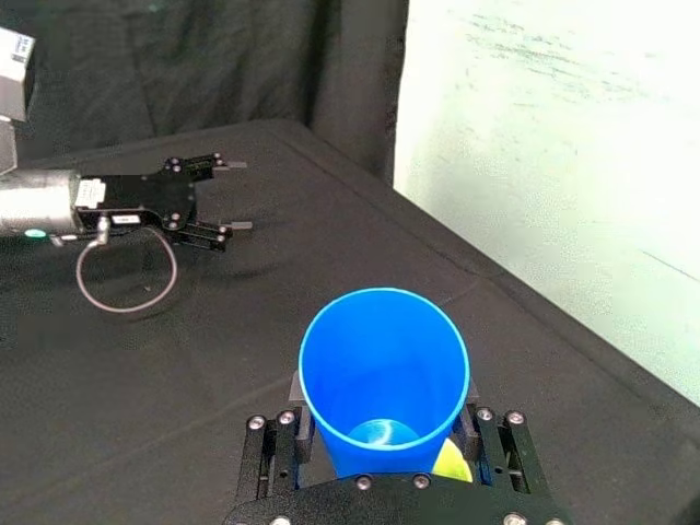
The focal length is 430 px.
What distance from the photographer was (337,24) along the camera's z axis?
78.8cm

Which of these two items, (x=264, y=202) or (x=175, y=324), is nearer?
(x=175, y=324)

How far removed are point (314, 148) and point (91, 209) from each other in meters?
0.444

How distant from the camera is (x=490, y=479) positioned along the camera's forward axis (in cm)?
14.1

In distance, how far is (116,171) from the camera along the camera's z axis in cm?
66.8

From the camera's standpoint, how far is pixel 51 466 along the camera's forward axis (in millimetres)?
306

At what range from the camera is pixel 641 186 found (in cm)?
58.6

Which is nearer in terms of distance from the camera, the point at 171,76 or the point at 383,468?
the point at 383,468

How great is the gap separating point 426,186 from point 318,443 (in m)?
0.777

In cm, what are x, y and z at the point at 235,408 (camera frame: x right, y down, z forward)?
(-9.6, 11.3, 34.7)

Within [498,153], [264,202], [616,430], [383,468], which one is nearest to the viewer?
[383,468]

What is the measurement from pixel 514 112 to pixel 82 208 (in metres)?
0.661

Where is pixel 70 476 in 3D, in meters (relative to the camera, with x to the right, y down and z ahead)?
(-0.200, 0.146, 0.301)

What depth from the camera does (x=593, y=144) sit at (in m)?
0.627

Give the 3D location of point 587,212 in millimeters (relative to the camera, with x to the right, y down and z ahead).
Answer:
(364, -89, 668)

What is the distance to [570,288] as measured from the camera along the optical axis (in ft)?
2.419

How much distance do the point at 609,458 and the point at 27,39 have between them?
1.623ft

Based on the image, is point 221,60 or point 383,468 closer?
point 383,468

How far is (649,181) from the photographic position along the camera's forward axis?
575 millimetres

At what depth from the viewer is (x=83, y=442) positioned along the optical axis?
320 millimetres

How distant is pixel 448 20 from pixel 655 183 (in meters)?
0.475

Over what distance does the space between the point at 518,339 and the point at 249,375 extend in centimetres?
25.3

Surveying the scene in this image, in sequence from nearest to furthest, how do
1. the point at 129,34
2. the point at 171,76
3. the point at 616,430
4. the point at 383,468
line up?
1. the point at 383,468
2. the point at 616,430
3. the point at 129,34
4. the point at 171,76
